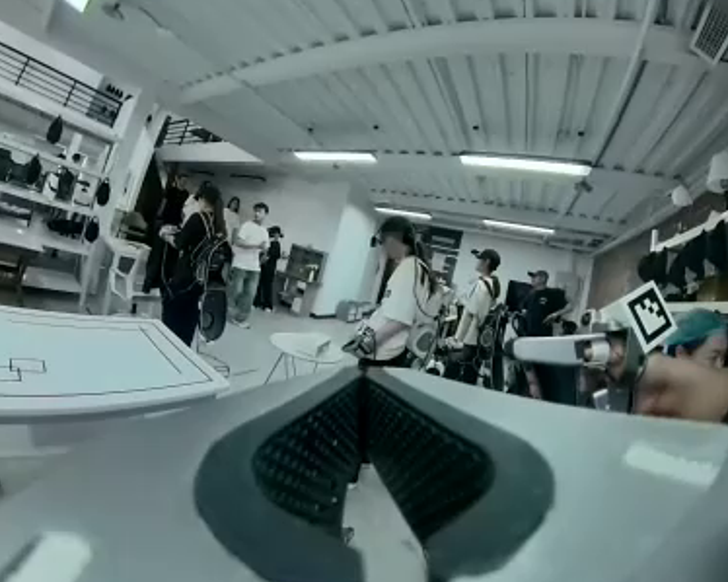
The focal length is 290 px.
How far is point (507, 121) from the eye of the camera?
7.409ft

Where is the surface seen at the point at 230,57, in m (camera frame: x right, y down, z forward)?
(-1.310, -2.188, 2.085)

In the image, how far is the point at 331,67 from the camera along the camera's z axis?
1811 mm

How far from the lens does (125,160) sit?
2.662 meters

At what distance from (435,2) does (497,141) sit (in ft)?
5.887

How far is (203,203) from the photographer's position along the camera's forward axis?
217.8 centimetres

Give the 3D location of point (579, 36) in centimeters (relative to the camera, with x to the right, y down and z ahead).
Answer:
(120.7, -130.1, 99.4)

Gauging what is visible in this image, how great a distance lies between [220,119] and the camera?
353.8 centimetres

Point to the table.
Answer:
(72, 359)

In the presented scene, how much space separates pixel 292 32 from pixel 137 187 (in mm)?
4533

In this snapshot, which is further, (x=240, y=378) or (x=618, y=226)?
(x=618, y=226)

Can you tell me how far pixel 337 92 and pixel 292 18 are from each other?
3.231 feet

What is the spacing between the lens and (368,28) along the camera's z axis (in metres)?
1.514

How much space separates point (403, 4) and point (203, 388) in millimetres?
2188

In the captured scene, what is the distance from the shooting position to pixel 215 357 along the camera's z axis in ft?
8.925

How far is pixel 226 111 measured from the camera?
3.383m

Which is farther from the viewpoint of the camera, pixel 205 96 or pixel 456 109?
pixel 205 96

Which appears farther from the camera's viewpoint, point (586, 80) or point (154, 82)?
point (154, 82)
